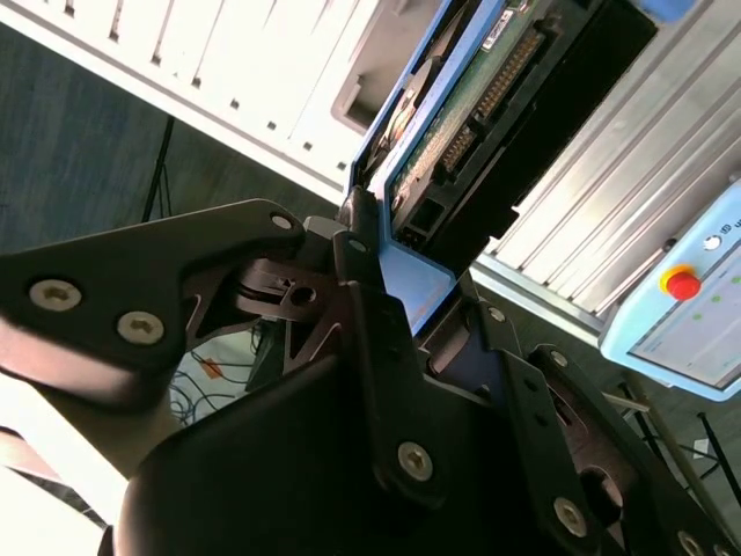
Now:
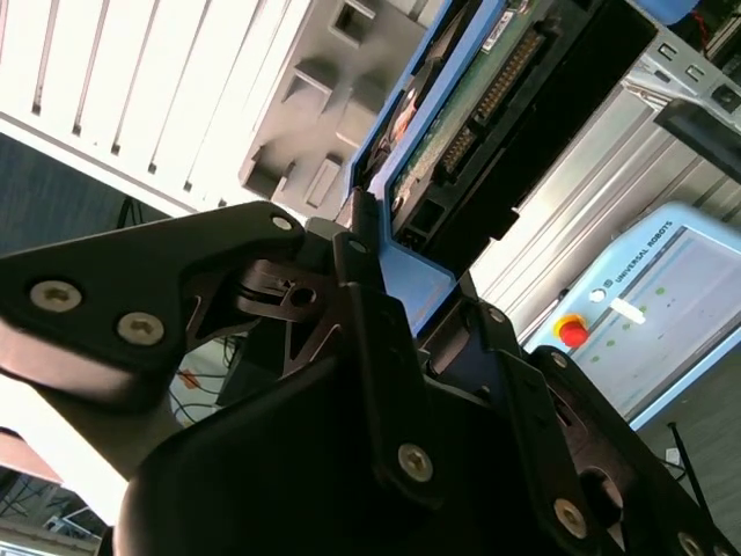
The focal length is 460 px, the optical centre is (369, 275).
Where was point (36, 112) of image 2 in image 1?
[113, 39]
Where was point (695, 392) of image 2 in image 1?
hidden
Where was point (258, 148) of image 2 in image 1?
[358, 78]
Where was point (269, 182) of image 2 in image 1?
[367, 115]
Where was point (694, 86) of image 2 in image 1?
out of view
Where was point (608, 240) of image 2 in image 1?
[725, 182]
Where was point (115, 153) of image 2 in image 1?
[196, 86]
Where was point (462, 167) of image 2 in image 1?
moved
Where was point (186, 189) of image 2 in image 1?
[270, 128]
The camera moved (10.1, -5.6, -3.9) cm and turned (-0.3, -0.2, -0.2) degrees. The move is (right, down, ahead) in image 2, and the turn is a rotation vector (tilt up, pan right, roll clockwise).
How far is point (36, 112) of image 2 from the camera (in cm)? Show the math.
In image 1: (113, 39)
Lens distortion: small
Without the rotation = (113, 39) rotated by (0.3, 0.2, 0.2) degrees = (115, 36)
Disparity in x = 115 - 36 = 79 px
Pixels from centre = 115 - 369 = -254 px
Depth = (focal length × move right - pixels from centre × move ahead) / disparity = (460 × 10.1 - (-254) × (-3.9)) / 79 = (4646 - 990.6) / 79 = 3655.4 / 79 = 46.3 cm
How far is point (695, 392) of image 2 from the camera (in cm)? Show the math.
In image 1: hidden, so can't triangulate
Estimated depth ≈ 175.4 cm
